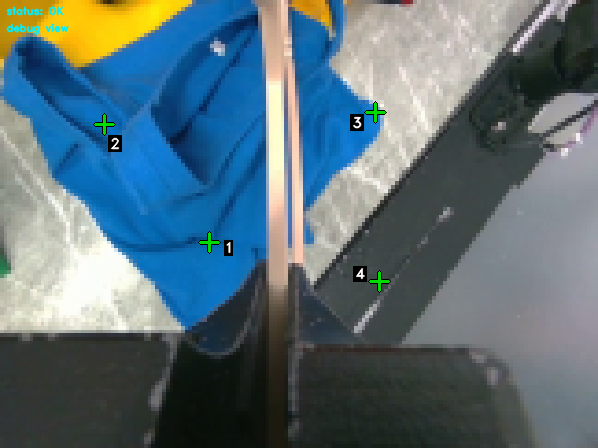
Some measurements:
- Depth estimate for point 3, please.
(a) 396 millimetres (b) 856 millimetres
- a
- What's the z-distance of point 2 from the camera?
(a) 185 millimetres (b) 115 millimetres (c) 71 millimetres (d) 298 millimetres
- d
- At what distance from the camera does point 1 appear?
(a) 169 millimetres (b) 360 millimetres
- b
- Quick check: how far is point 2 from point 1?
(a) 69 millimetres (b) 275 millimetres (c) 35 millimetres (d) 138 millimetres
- d
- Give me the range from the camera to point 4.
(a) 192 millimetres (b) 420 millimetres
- b
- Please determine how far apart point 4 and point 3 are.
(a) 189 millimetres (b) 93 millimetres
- a
